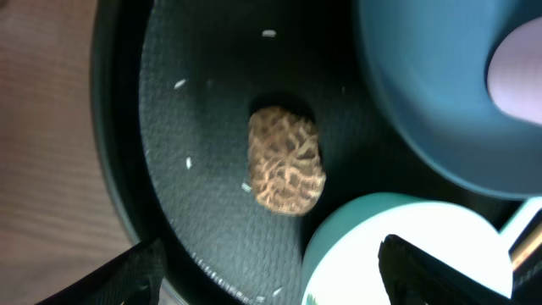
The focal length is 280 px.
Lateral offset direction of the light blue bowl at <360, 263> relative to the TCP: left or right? Right
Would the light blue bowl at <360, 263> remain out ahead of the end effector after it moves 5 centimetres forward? Yes
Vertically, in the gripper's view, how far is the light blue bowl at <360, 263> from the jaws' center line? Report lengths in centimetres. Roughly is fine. Down: 8 centimetres
